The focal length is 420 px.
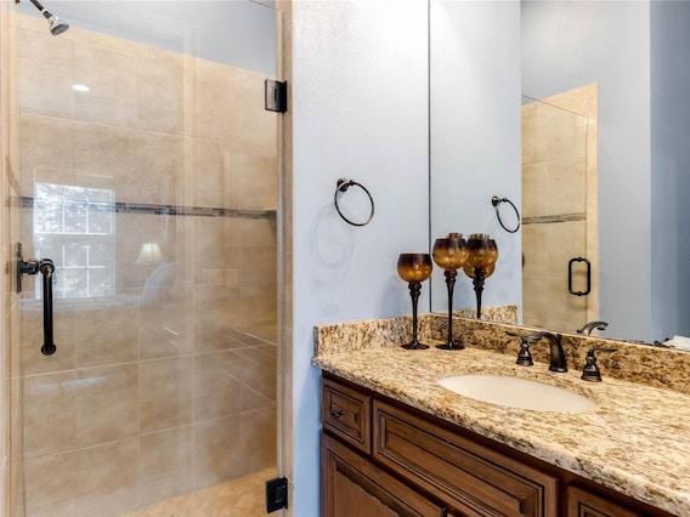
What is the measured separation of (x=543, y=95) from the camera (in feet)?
4.65

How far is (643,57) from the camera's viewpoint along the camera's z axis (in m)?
1.16

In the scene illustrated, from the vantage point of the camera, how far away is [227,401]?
212 centimetres

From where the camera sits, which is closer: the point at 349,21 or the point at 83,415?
the point at 349,21

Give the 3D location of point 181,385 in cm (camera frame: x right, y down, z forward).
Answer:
(-79, 62, 204)

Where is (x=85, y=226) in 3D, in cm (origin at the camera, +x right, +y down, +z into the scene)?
(-111, -14, 180)

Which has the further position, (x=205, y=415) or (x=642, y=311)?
(x=205, y=415)

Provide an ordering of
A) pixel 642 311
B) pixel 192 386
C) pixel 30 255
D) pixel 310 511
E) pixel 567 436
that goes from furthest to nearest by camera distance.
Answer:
pixel 192 386 > pixel 30 255 > pixel 310 511 > pixel 642 311 > pixel 567 436

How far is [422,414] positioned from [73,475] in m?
1.68

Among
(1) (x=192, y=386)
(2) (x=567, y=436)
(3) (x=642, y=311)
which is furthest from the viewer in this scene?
(1) (x=192, y=386)

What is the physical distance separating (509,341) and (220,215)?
144 centimetres

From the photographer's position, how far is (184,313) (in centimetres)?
204

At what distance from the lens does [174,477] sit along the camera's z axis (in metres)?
2.01

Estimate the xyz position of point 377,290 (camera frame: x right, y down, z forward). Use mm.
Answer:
(116, 116, 1505)

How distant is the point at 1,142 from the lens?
99cm

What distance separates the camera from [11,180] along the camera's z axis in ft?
4.26

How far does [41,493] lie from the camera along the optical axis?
1.75 metres

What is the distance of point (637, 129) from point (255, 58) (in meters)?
1.36

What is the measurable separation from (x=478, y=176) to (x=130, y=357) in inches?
68.0

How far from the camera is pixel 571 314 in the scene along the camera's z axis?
4.23 ft

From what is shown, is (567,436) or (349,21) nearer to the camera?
(567,436)

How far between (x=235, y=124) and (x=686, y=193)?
5.66ft

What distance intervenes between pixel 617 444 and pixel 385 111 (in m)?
1.24
